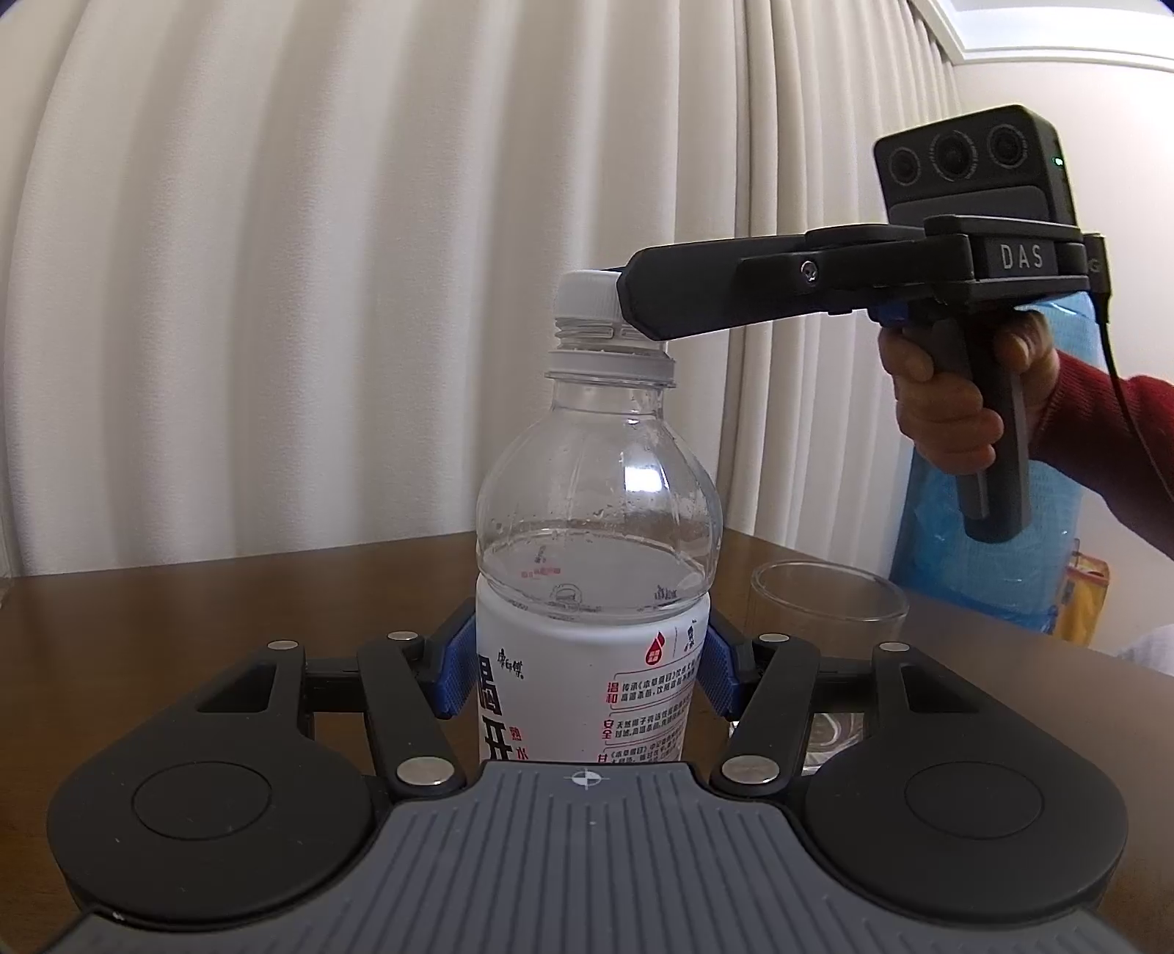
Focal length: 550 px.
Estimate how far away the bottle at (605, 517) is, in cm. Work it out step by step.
True size ~ 5.7 cm
Opposite edges: (476, 514), (721, 521)
Size in pixels = sqrt((721 - 476)**2 + (521 - 514)**2) = 245 px
Depth = focal length * true size / size in pixels = 550 * 5.7 / 245 = 12.8 cm
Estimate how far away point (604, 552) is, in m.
0.12
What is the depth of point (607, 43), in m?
0.54
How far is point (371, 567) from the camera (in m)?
0.45
